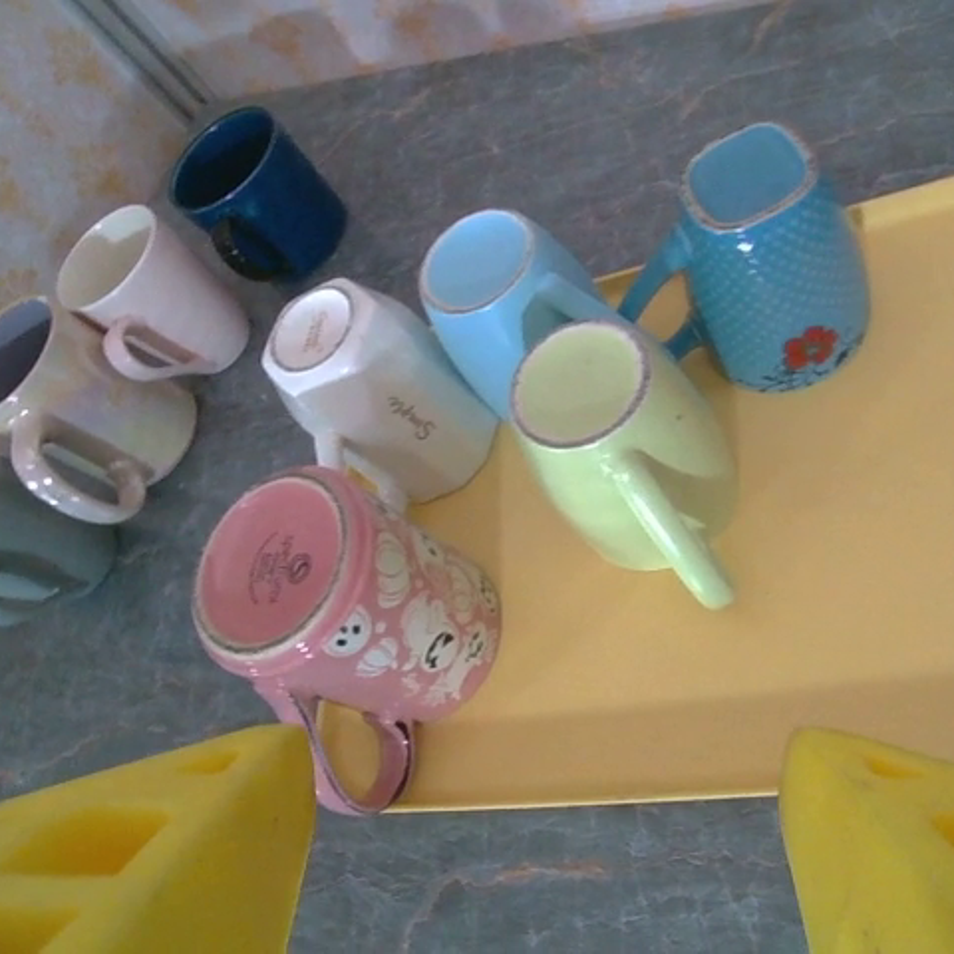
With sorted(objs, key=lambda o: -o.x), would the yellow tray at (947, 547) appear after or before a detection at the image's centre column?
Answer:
before
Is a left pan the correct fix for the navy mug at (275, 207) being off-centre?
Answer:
yes
